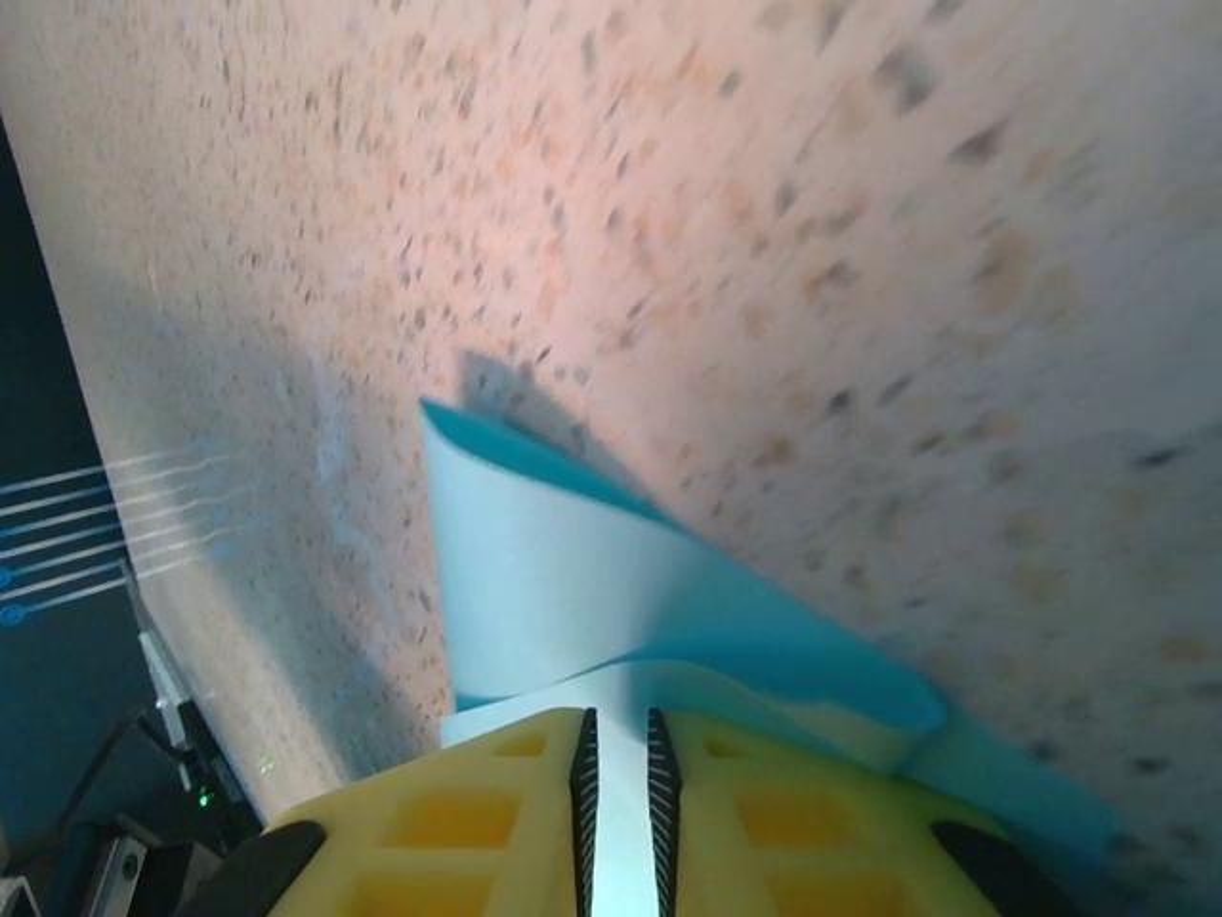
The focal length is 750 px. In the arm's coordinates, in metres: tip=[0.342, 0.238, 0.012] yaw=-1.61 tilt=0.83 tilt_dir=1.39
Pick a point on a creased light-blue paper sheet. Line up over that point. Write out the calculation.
Creased light-blue paper sheet: at (579, 600)
Going straight down, the gripper lands at: (644, 731)
Offset right in the image ≈ -0.012 m
Offset up in the image ≈ 0.015 m
Image right, in the arm's axes = (cos(yaw), sin(yaw)) = (cos(-1.61), sin(-1.61)) = (-0.039, -0.999)
Image up, in the arm's axes = (-sin(yaw), cos(yaw)) = (0.999, -0.039)
Move = offset right × image right + offset up × image up = -0.012 × (-0.039, -0.999) + 0.015 × (0.999, -0.039) = (0.015, 0.011) m
Goal = tip + move = (0.342, 0.238) + (0.015, 0.011) = (0.357, 0.249) m
Length of the move = √(0.015² + 0.011²) = 0.019 m
Lined up before the move (within 0.02 m)? 0.019 < 0.02, so yes
